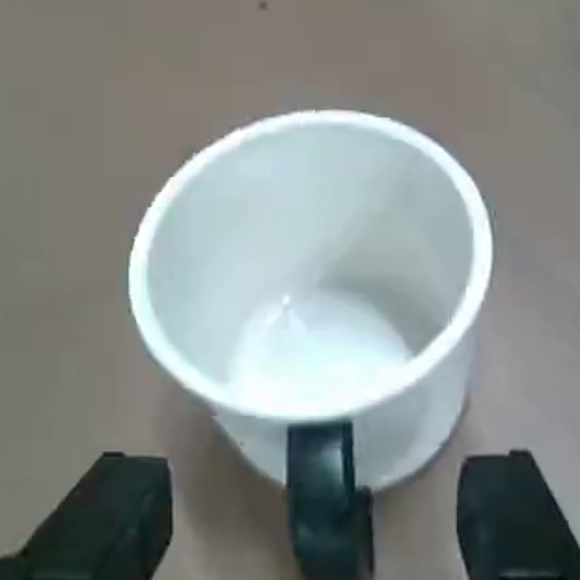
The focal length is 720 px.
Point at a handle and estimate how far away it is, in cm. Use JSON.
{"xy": [329, 508], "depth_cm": 16.1}
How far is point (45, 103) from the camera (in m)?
0.354
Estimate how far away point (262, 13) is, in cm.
38.0
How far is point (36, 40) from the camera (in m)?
0.383
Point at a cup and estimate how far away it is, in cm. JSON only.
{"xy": [312, 263], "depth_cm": 25.7}
